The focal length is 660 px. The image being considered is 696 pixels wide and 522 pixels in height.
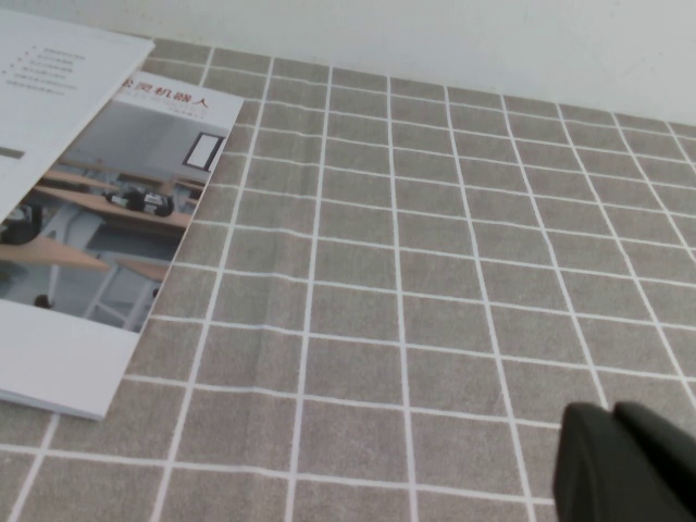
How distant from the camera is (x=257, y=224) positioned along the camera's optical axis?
1.267ft

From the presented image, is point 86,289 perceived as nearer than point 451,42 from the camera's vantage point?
Yes

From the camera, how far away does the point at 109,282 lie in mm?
323

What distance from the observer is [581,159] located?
1.697ft

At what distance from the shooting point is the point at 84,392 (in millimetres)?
277

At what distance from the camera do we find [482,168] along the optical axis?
481mm

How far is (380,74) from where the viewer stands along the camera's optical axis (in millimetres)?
567

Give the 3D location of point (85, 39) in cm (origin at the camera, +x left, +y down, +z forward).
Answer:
(19.6, -17.8, 50.1)

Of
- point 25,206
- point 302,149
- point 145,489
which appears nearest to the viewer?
point 145,489

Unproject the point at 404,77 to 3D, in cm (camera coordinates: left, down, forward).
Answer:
(-5.0, -17.0, 56.9)

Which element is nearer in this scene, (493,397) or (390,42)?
(493,397)

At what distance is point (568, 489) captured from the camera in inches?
4.33

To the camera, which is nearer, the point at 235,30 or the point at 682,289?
the point at 682,289

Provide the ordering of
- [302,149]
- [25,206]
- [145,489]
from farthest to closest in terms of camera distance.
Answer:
1. [302,149]
2. [25,206]
3. [145,489]

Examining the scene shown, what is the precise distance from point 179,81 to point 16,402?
0.983 ft

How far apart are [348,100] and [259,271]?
22.0 cm

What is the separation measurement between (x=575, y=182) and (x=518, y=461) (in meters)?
0.264

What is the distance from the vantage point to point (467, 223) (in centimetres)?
42.6

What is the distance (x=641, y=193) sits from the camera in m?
0.495

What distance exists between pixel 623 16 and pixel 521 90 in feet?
0.311

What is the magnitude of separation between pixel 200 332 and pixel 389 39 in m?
0.338

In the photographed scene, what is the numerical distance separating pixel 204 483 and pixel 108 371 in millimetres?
68

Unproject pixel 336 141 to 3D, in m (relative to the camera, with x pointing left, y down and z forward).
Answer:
(0.006, -0.096, 0.473)
